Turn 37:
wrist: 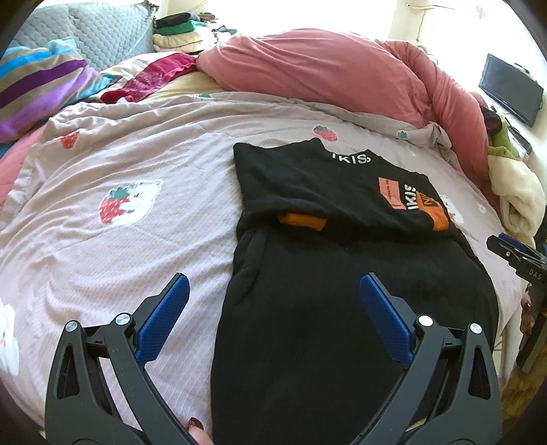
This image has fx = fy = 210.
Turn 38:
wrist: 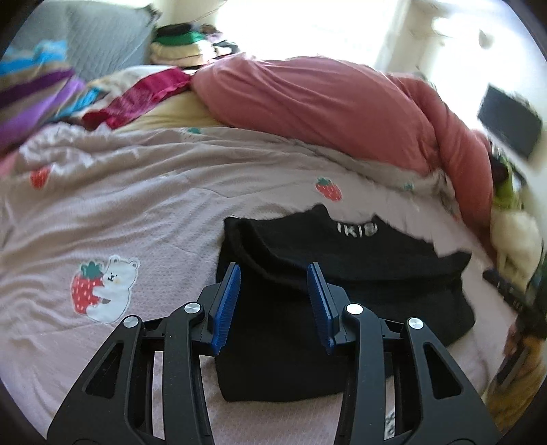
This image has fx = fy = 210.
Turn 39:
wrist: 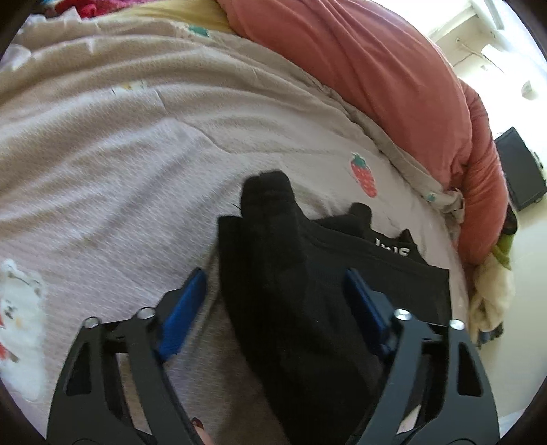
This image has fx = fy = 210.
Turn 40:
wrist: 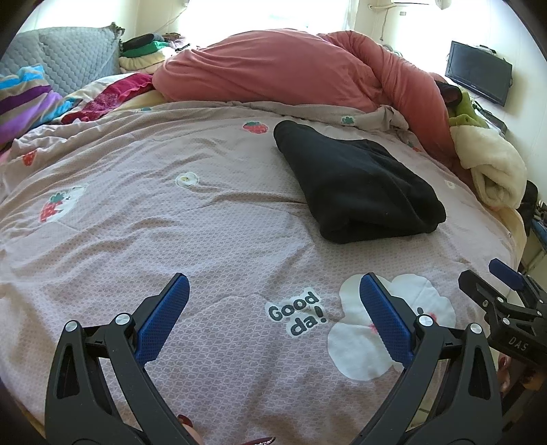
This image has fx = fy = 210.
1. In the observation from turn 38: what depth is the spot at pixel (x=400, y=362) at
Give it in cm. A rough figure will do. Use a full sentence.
The camera is separated from the spot at pixel (x=400, y=362) by 6cm.
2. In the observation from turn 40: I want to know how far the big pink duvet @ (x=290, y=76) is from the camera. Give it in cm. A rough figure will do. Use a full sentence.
In camera coordinates, the big pink duvet @ (x=290, y=76) has a depth of 47cm.
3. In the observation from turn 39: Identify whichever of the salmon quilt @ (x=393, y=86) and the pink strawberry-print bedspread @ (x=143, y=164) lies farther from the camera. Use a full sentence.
Looking at the salmon quilt @ (x=393, y=86) and the pink strawberry-print bedspread @ (x=143, y=164), the one further back is the salmon quilt.
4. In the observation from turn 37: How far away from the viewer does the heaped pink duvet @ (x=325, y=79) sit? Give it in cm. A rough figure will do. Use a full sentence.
The heaped pink duvet @ (x=325, y=79) has a depth from the camera of 45cm.
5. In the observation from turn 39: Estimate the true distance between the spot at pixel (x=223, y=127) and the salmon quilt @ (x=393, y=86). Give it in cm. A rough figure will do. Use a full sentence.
The actual distance between the spot at pixel (x=223, y=127) and the salmon quilt @ (x=393, y=86) is close to 31cm.
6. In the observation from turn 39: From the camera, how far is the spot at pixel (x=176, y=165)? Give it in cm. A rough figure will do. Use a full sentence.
The scene depth at the spot at pixel (x=176, y=165) is 13cm.
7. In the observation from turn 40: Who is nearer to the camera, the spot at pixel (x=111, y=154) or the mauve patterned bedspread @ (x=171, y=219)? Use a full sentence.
Comparing the spot at pixel (x=111, y=154) with the mauve patterned bedspread @ (x=171, y=219), the nearer to the camera is the mauve patterned bedspread @ (x=171, y=219).
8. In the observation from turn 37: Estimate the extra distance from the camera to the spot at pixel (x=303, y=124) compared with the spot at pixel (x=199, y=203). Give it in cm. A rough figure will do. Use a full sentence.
How much farther the spot at pixel (x=303, y=124) is than the spot at pixel (x=199, y=203) from the camera: 21cm.
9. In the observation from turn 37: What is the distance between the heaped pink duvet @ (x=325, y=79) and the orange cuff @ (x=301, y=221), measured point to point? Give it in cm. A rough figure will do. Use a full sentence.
Going straight from the heaped pink duvet @ (x=325, y=79) to the orange cuff @ (x=301, y=221) covers 45cm.
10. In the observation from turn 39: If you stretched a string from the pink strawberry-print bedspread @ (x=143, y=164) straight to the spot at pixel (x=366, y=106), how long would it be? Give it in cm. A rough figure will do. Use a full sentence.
A string stretched from the pink strawberry-print bedspread @ (x=143, y=164) to the spot at pixel (x=366, y=106) would measure 37cm.
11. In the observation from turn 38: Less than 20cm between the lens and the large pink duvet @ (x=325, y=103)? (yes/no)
no
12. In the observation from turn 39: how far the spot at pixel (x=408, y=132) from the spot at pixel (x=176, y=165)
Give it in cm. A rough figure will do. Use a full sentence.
The vector from the spot at pixel (x=408, y=132) to the spot at pixel (x=176, y=165) has a length of 40cm.
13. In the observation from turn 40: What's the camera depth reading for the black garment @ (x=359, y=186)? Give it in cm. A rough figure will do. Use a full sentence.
The estimated depth of the black garment @ (x=359, y=186) from the camera is 20cm.
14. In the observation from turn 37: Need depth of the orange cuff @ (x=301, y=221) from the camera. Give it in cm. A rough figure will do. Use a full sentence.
The estimated depth of the orange cuff @ (x=301, y=221) from the camera is 22cm.
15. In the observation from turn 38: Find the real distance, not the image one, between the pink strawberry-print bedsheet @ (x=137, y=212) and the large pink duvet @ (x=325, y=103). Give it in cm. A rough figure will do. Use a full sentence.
The distance from the pink strawberry-print bedsheet @ (x=137, y=212) to the large pink duvet @ (x=325, y=103) is 44cm.
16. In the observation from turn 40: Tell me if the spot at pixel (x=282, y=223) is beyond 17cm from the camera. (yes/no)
yes
